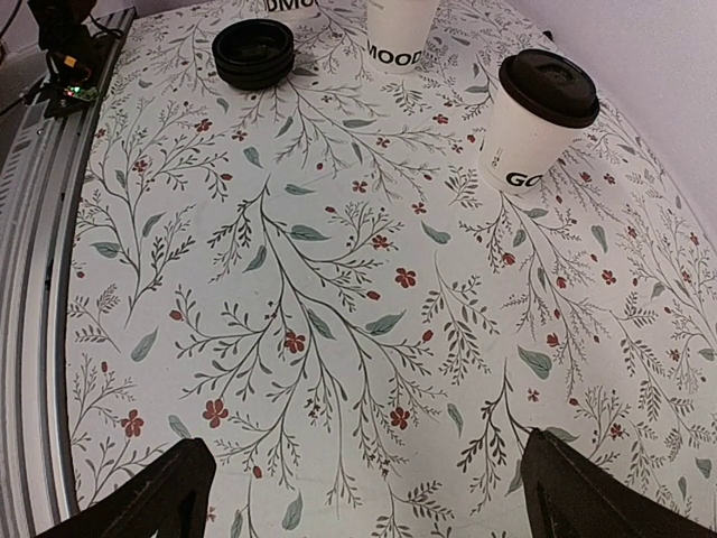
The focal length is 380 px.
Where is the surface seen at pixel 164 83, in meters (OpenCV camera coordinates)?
(-0.238, -0.222, 0.385)

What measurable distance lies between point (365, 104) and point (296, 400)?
11.87 inches

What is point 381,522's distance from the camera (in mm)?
205

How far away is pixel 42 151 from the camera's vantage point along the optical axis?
322 millimetres

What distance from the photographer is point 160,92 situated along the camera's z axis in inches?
14.80

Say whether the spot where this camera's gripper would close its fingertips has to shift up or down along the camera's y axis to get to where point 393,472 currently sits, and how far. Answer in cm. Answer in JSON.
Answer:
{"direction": "down", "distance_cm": 8.0}

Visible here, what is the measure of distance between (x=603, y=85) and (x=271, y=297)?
0.599 metres

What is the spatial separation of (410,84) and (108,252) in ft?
1.193

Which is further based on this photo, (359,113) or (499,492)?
(359,113)

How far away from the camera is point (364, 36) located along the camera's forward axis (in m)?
0.460

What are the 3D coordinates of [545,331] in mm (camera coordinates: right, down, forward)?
(147, 51, 277)

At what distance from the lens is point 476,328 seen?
0.274 meters

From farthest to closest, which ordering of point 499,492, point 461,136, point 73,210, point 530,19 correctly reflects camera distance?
point 530,19 → point 461,136 → point 73,210 → point 499,492

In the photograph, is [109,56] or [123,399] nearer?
[123,399]

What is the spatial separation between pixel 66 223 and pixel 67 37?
26.2cm

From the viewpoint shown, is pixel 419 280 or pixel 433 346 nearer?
pixel 433 346

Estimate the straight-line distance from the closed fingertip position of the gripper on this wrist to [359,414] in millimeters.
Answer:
152

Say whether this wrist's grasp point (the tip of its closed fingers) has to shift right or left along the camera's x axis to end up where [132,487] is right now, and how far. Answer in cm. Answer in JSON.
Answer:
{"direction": "left", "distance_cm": 5.1}

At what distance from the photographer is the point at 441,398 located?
24.8 cm

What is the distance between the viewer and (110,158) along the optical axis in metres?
0.324

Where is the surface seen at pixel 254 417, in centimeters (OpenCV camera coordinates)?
(-6.9, 9.9, 23.1)

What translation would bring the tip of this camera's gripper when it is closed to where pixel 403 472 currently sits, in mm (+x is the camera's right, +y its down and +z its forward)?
(27, 81, 129)

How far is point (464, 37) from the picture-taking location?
0.491m

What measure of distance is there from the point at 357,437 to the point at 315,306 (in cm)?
9.7

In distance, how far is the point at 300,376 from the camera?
0.811ft

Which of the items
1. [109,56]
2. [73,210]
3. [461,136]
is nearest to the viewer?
[73,210]
